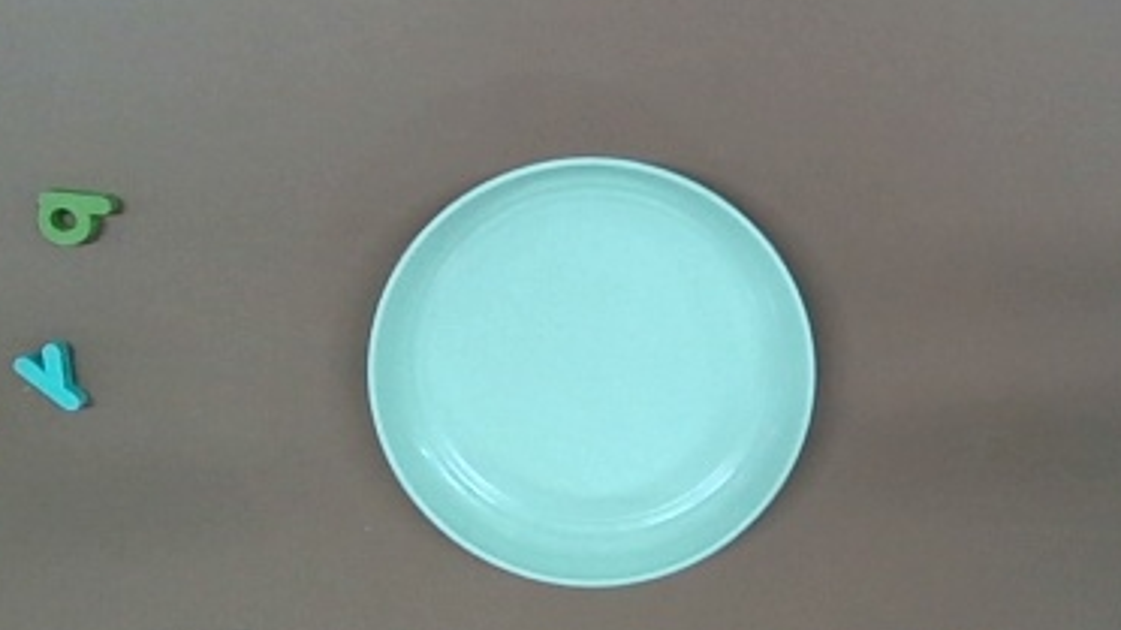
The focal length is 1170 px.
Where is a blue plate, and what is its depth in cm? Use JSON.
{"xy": [595, 378], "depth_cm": 54.0}
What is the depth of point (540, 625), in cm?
56.8
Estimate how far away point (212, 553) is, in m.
0.560
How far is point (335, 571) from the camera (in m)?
0.562
